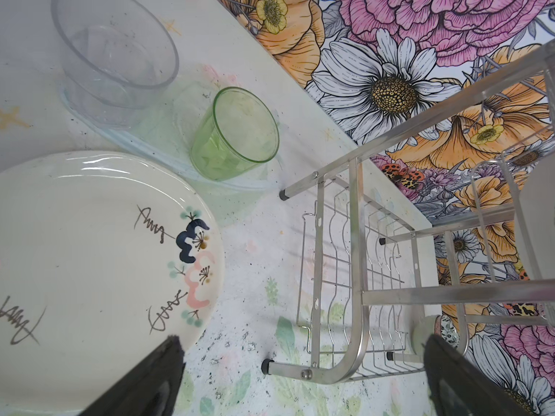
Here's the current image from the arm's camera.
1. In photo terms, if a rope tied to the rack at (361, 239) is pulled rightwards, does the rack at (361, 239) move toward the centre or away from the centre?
Away from the centre.
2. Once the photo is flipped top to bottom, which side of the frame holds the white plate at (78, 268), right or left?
Left.
